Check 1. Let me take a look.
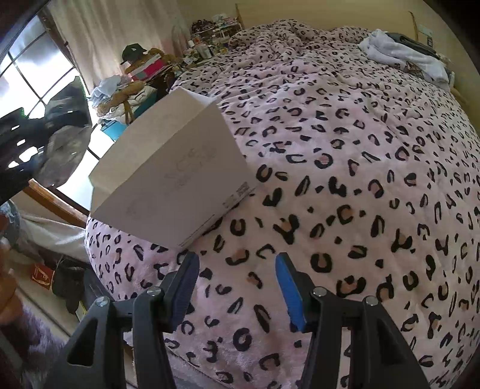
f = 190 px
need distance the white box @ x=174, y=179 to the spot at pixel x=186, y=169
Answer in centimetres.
2.0 centimeters

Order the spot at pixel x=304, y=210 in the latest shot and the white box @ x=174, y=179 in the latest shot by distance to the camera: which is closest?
The white box @ x=174, y=179 in the latest shot

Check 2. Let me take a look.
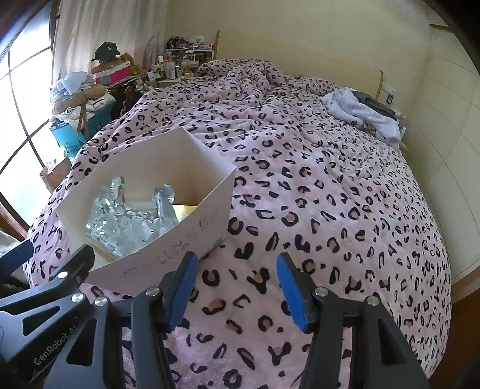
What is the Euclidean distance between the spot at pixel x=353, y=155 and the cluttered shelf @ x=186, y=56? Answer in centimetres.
167.2 centimeters

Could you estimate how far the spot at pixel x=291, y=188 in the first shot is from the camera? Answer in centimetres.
30.1 centimeters

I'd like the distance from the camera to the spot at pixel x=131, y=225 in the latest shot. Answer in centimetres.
17.5 centimeters

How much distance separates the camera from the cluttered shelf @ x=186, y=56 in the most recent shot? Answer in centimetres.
126.1 centimeters

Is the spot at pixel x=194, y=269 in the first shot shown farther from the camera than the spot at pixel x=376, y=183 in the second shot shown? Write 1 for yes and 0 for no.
0

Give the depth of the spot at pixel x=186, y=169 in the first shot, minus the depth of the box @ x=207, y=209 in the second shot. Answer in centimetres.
3.8 centimeters

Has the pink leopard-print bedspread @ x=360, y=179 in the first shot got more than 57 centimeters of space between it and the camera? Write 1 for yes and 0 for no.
0

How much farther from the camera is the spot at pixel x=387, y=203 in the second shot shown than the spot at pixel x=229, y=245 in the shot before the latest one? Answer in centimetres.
13.1 centimeters

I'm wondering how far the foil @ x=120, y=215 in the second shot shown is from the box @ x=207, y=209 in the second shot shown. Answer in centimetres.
10.0 centimeters

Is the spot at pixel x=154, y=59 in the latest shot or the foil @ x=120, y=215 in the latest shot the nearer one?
The foil @ x=120, y=215 in the latest shot

